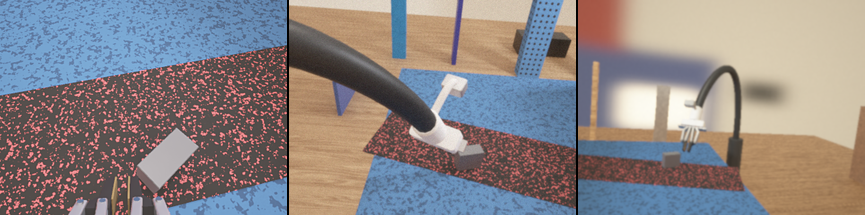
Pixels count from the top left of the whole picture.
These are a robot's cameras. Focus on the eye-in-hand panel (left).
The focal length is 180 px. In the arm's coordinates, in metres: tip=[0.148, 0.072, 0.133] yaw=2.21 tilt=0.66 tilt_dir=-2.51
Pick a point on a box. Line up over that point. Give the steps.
Box: pixel (165, 160)
Where the gripper would land, going straight down: (125, 192)
Offset right in the picture ≈ 0.043 m
Offset up in the picture ≈ 0.025 m
Picture right, in the arm's axes = (cos(yaw), sin(yaw)) = (cos(2.21), sin(2.21)) = (-0.597, 0.803)
Picture up, in the arm's axes = (-sin(yaw), cos(yaw)) = (-0.803, -0.597)
Move = offset right × picture right + offset up × picture up = 0.043 × (-0.597, 0.803) + 0.025 × (-0.803, -0.597) = (-0.046, 0.020) m
Goal = tip + move = (0.148, 0.072) + (-0.046, 0.020) = (0.102, 0.092) m
Length of the move = √((-0.046)² + 0.020²) = 0.050 m
Lined up before the move (within 0.02 m)? 0.050 ≥ 0.02, so no
